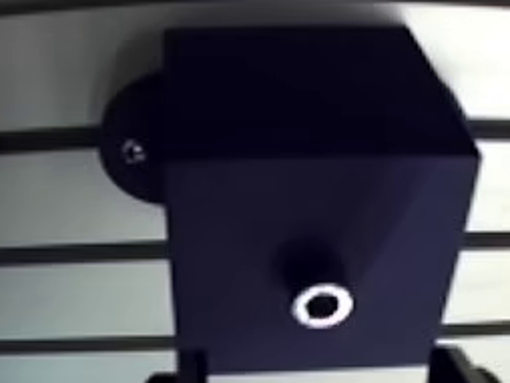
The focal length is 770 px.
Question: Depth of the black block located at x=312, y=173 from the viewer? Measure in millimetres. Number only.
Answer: 172

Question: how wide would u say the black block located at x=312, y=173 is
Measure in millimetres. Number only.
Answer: 74

